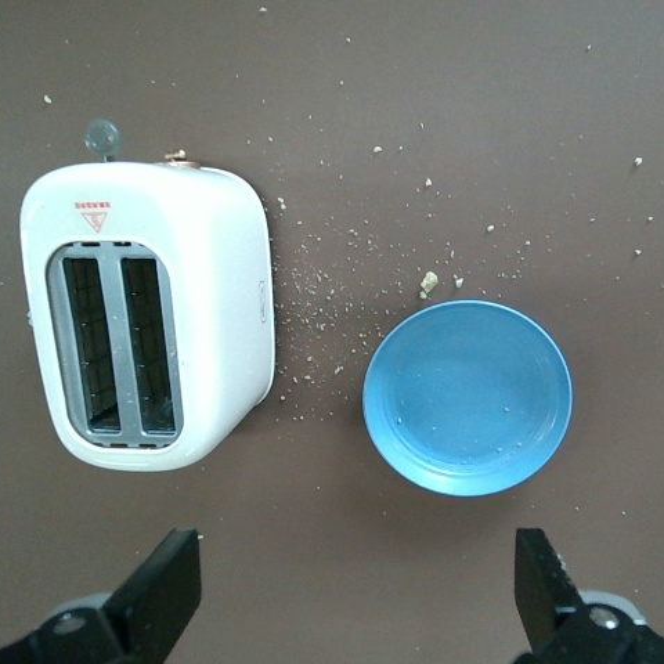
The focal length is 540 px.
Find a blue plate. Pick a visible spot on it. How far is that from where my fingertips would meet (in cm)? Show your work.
Where the fingertips would meet: at (359, 540), depth ≈ 16.4 cm
Blue plate: at (466, 383), depth ≈ 52.4 cm
Ahead = object depth - fingertip depth = 52.4 - 16.4 = 36.0 cm
Right of the fingertips ≈ 8.2 cm
Down from the fingertips ≈ -1.7 cm
Total distance = sqrt(ahead^2 + right^2 + down^2) = sqrt(36.0^2 + 8.2^2 + (-1.7)^2) = 37.0 cm
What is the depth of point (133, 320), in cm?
37.2
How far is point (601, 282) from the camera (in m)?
0.50
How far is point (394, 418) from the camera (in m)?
0.54
